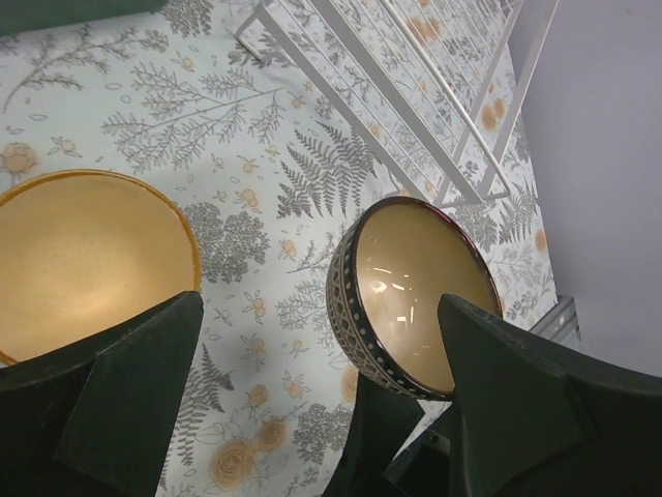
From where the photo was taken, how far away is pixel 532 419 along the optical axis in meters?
0.083

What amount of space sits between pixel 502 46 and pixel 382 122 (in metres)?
0.316

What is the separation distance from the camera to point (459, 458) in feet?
0.615

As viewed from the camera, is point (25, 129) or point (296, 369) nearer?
point (25, 129)

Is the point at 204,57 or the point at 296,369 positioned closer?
the point at 204,57

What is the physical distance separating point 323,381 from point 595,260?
0.575 metres

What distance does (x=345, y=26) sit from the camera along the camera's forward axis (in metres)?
0.292

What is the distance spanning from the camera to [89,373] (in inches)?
3.13

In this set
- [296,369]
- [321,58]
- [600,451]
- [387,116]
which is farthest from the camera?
[387,116]

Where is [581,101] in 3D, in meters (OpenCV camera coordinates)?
(0.414, -0.240, 0.641)

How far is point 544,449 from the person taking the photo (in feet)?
0.258

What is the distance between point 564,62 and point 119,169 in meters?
0.681

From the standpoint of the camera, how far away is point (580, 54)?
622 millimetres

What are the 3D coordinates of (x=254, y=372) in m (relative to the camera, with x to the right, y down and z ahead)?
(-0.059, 0.104, 0.354)

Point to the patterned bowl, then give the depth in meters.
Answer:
(419,295), 0.246 meters

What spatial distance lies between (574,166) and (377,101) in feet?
1.381

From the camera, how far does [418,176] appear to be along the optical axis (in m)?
0.501

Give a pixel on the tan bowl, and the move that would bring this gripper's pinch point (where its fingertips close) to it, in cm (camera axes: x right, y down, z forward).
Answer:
(84,260), offset (-14.8, -1.3, 10.3)

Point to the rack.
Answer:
[414, 93]

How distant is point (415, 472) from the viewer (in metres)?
0.260
